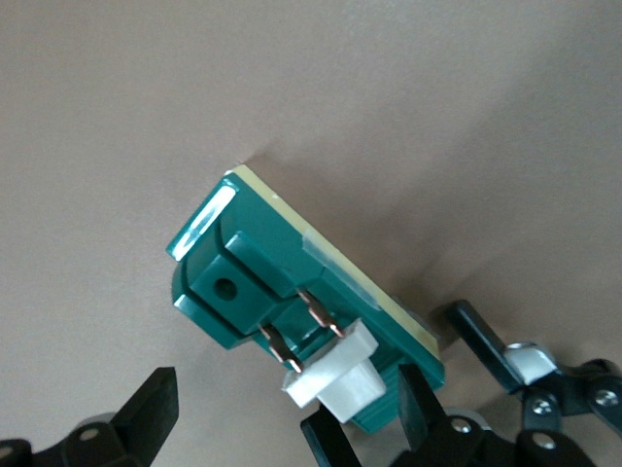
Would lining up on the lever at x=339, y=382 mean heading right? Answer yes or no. Yes
